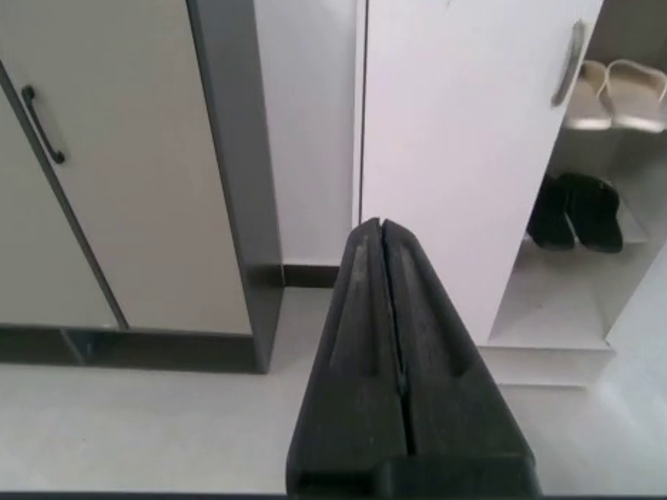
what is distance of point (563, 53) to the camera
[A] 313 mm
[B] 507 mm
B
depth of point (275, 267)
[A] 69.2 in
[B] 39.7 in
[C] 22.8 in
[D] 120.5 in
B
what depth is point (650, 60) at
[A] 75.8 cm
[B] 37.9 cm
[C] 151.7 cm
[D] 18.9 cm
A
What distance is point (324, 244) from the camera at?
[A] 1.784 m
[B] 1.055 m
B
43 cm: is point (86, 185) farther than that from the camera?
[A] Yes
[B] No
A
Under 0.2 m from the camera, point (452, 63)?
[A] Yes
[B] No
B
